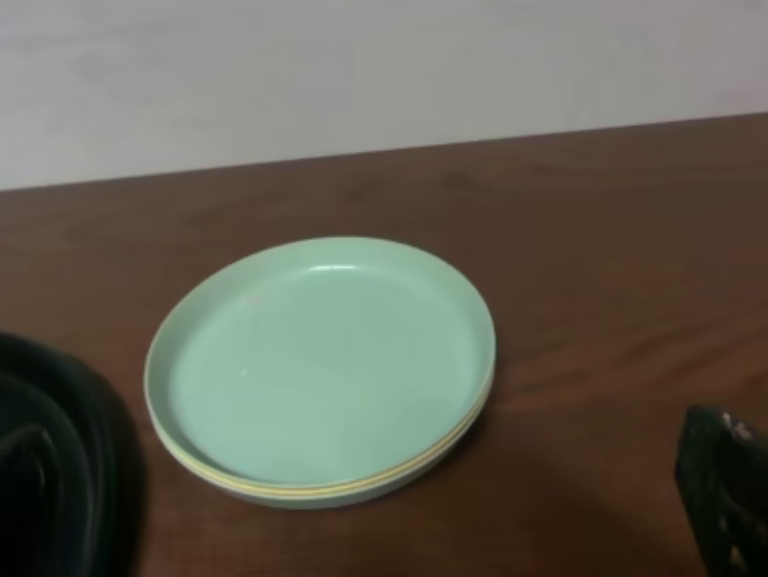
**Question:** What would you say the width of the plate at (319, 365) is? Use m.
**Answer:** 0.177 metres

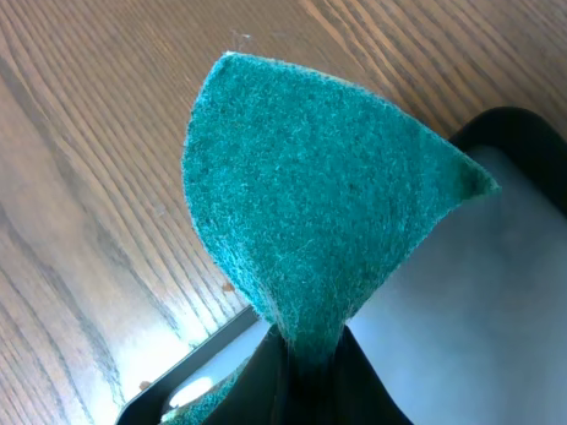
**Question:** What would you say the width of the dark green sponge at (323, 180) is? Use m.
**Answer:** 0.060 metres

